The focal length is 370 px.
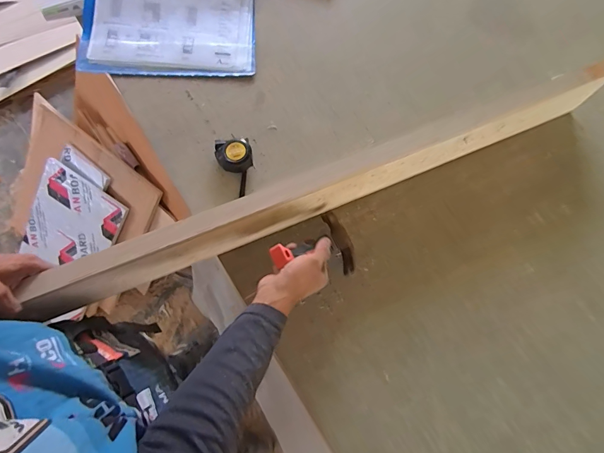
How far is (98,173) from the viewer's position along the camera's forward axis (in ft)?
3.548

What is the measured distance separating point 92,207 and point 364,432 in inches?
38.05

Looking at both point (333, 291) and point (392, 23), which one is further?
point (392, 23)

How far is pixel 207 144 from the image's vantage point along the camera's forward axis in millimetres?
674

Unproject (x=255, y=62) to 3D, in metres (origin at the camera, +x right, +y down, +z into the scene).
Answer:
(-0.097, -0.334, 0.730)

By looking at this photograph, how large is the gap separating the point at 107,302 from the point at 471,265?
113.6cm

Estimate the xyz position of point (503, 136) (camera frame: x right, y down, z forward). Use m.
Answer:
(0.379, -0.174, 0.746)

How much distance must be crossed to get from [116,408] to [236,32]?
69.9cm

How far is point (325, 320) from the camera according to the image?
620 mm

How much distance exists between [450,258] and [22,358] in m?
0.628

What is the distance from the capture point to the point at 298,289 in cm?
49.7

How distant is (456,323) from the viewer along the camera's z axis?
2.121 ft

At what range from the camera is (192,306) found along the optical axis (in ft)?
4.543

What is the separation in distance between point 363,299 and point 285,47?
52.7 centimetres

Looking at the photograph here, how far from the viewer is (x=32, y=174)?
1.261 meters

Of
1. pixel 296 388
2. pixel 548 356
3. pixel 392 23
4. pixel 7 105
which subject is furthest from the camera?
pixel 7 105

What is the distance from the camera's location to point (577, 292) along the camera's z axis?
698mm

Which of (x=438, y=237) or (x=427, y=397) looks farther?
(x=438, y=237)

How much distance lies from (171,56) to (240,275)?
1.514 feet

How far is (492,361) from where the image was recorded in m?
0.634

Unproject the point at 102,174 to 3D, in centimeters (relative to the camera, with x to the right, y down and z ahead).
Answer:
(-61.8, -16.2, 107.6)

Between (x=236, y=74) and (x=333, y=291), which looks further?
(x=236, y=74)

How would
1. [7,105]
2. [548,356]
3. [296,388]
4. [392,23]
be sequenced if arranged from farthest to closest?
[7,105]
[392,23]
[548,356]
[296,388]
